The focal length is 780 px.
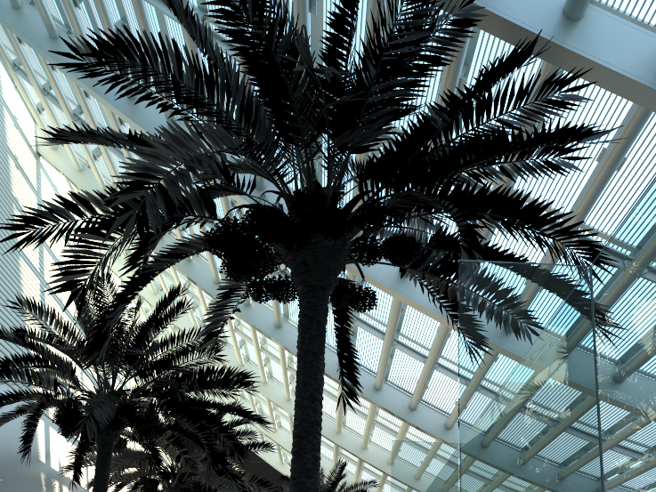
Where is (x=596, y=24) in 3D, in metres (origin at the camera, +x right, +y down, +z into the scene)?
(2.35, -1.89, 7.29)

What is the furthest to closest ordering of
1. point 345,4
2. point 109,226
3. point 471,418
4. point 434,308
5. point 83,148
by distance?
point 83,148 → point 434,308 → point 345,4 → point 109,226 → point 471,418

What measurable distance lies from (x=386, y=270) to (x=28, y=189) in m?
10.7

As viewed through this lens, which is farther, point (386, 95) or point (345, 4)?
point (345, 4)

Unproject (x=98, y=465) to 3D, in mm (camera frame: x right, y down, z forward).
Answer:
(-3529, 3323, 11539)

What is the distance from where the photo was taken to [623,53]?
7.14 m

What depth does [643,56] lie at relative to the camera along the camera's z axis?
7135mm

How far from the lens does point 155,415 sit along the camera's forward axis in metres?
11.7

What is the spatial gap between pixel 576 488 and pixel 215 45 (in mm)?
5282

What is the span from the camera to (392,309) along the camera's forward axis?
14.2 metres

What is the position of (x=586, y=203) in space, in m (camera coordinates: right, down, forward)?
(2.93, -0.47, 9.04)

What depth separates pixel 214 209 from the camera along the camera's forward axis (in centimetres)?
658

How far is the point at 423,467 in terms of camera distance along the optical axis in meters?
5.40

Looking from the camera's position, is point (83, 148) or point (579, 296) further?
point (83, 148)

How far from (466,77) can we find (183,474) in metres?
11.5

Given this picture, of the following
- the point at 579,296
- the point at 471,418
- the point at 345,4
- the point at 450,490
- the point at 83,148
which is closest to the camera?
the point at 471,418

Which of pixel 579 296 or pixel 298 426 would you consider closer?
pixel 579 296

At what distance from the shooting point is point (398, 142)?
6.29 m

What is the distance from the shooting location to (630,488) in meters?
2.35

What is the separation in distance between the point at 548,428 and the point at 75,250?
389 centimetres

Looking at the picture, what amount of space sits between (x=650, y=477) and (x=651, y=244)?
28.3 inches

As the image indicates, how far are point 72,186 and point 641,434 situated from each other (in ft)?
72.7

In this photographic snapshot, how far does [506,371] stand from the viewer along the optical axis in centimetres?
279
